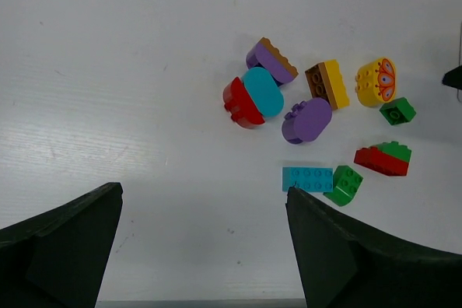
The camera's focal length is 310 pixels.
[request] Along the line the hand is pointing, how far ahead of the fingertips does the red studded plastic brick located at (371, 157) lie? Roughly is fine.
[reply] Around 18 cm to go.
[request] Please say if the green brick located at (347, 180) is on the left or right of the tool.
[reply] Should be right.
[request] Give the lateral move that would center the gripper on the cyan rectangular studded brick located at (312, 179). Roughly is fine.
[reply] From here, 13 cm to the right.
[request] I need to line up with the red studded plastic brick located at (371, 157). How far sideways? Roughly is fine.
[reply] Roughly 21 cm to the right.
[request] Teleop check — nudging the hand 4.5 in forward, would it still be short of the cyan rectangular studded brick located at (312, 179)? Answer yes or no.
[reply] yes
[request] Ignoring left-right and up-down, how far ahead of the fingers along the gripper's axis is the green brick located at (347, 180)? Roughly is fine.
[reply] About 15 cm along the axis.
